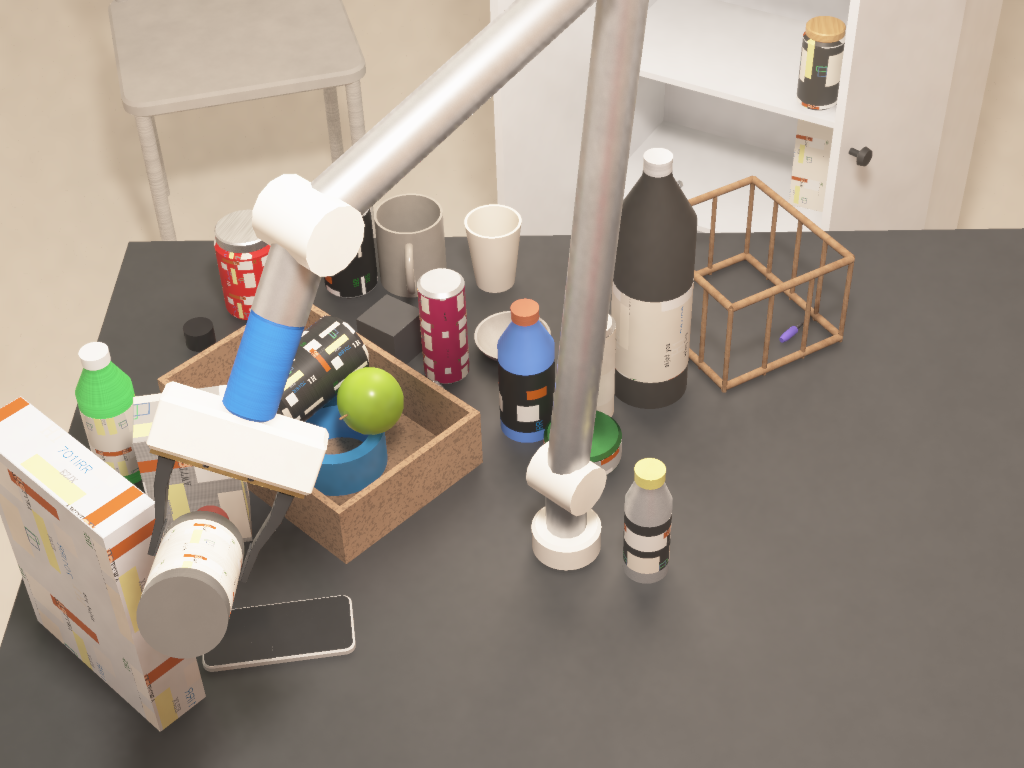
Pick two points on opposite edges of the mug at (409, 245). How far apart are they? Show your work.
Actual span ≈ 8.1 cm
Edges: (377, 248), (444, 242)
Span in the image = √((444 - 377)² + (248 - 242)²) = 67 px
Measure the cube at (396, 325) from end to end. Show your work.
Actual span ≈ 7.2 cm
Edges: (369, 308), (421, 342)
Span in the image = √((421 - 369)² + (342 - 308)²) = 62 px
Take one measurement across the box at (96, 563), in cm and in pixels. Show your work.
Actual span ≈ 31.1 cm
Edges: (43, 414), (154, 726)
Span in the image = √((154 - 43)² + (726 - 414)²) = 331 px
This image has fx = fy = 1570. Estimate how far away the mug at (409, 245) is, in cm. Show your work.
Distance = focal length × actual span / span in the image = 1570 × 8.1 / 67 = 189.8 cm
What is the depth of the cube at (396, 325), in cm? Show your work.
Distance = focal length × actual span / span in the image = 1570 × 7.2 / 62 = 182.3 cm
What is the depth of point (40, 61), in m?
3.775
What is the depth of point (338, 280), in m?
1.911
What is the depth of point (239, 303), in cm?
188.1
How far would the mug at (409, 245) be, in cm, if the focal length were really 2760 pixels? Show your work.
Distance = focal length × actual span / span in the image = 2760 × 8.1 / 67 = 333.7 cm
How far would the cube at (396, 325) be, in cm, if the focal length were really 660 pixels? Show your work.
Distance = focal length × actual span / span in the image = 660 × 7.2 / 62 = 76.6 cm
